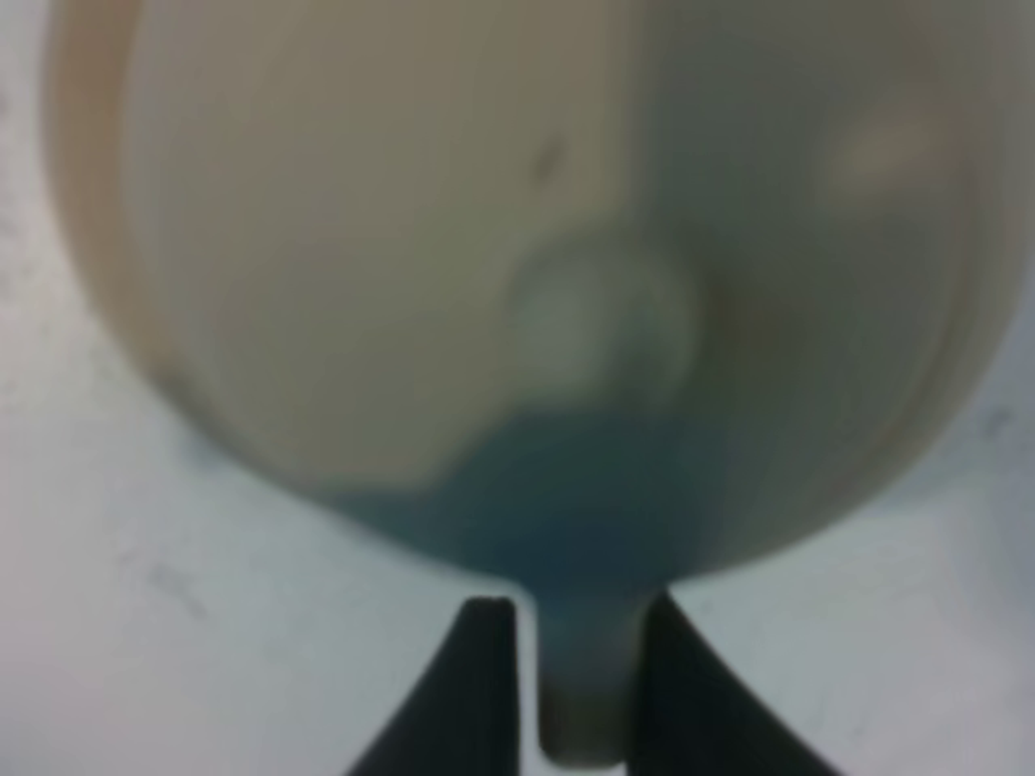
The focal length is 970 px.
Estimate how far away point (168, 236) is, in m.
0.14
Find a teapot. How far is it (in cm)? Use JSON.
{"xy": [405, 257], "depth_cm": 13.9}
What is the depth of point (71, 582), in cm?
15.2
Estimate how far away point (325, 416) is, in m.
0.15
